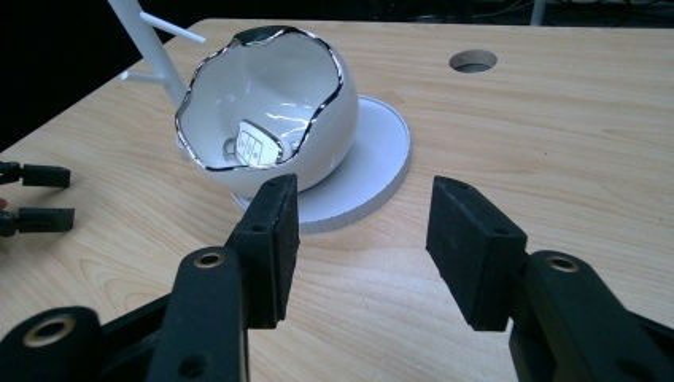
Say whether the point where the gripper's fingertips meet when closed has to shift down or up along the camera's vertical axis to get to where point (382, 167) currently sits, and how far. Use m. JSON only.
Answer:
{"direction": "up", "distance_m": 0.025}

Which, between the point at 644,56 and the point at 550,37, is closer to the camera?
the point at 644,56

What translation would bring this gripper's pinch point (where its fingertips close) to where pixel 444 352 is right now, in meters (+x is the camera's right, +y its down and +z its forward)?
(0.052, 0.085, 0.082)

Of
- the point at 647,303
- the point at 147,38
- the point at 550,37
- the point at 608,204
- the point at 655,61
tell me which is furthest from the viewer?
the point at 550,37

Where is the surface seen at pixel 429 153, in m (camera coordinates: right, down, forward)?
(0.081, -0.032, 0.300)

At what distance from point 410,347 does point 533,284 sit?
152 millimetres

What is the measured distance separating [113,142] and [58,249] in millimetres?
160

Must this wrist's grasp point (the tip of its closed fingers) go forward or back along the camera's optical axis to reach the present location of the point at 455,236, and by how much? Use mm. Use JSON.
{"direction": "back", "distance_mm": 25}

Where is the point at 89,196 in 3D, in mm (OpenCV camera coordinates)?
(-263, 6, 366)

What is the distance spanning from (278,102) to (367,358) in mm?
219

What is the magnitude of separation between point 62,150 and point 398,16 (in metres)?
1.769

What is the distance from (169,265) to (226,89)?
0.502 ft

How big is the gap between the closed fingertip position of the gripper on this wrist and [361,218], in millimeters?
157

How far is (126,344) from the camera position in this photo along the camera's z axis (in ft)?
0.213

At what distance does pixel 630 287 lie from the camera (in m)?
0.197

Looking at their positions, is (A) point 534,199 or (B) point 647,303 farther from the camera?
(A) point 534,199

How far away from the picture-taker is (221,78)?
0.287m

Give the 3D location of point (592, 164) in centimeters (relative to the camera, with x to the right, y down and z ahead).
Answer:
(19.2, -1.9, 25.7)

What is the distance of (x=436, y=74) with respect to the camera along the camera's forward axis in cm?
38.0

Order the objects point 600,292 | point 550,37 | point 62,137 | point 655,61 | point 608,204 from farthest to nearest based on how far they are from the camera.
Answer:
point 62,137 → point 550,37 → point 655,61 → point 608,204 → point 600,292

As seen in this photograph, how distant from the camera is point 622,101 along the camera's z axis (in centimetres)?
29.4

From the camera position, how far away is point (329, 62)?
9.91 inches

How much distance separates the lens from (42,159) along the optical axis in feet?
1.445

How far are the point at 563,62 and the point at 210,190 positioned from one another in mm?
373

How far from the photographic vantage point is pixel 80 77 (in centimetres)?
62.5

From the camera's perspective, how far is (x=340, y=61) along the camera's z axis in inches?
9.50
